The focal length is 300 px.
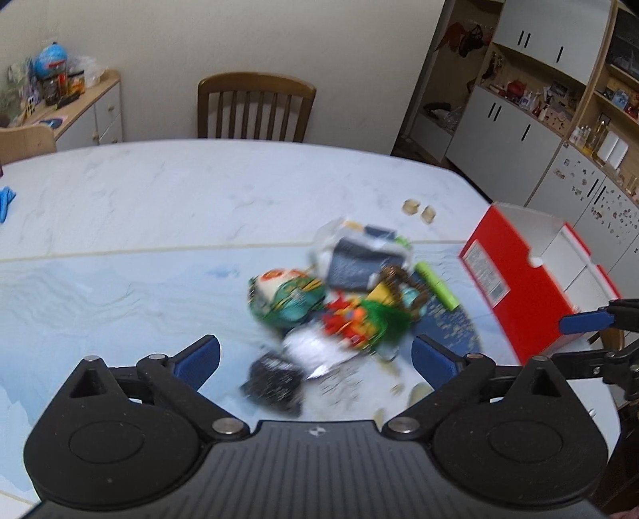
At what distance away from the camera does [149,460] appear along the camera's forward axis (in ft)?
0.14

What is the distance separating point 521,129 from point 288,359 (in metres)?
2.43

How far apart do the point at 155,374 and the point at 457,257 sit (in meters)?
0.46

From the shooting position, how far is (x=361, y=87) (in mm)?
1151

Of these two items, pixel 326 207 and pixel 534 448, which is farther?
pixel 326 207

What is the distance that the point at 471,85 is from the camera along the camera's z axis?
2066 millimetres

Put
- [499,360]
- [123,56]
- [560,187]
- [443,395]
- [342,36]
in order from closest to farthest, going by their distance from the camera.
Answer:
1. [443,395]
2. [499,360]
3. [123,56]
4. [342,36]
5. [560,187]

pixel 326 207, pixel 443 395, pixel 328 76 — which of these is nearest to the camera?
pixel 443 395

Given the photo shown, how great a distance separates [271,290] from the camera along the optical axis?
26.9 centimetres

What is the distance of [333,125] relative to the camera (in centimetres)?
126.7

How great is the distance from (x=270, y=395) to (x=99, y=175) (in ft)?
1.51

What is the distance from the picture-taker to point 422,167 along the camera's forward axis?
0.67 meters

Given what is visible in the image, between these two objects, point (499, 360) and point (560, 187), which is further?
point (560, 187)

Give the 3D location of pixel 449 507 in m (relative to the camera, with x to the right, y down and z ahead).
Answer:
(0.022, 0.041, 0.034)

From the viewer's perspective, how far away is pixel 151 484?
0.04 metres

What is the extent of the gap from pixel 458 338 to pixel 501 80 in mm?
2851

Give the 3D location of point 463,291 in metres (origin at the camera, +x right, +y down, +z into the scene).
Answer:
(0.211, 0.036, 0.393)

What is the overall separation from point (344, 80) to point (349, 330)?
3.962 feet

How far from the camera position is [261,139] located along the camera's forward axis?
1.16 m

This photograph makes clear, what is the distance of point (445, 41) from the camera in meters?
2.18

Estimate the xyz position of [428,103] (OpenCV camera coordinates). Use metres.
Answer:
(1.197, -1.753, 2.713)

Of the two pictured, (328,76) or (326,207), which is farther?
(328,76)

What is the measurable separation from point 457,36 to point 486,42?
321 mm
